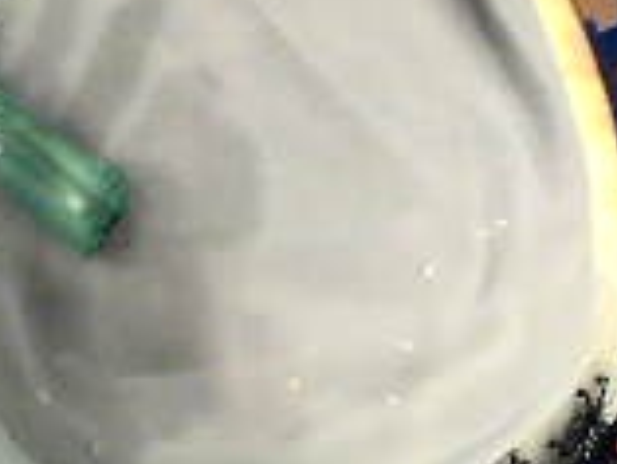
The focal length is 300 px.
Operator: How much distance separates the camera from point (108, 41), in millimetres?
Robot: roughly 120 millimetres
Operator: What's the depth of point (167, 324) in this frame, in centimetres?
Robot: roughly 13.7 centimetres
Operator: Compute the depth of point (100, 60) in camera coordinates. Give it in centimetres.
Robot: roughly 12.0 centimetres
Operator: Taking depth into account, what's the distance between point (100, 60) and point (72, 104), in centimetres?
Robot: roughly 2.8 centimetres
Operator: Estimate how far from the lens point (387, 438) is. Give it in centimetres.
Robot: roughly 18.6 centimetres
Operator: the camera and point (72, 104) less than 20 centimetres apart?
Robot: yes
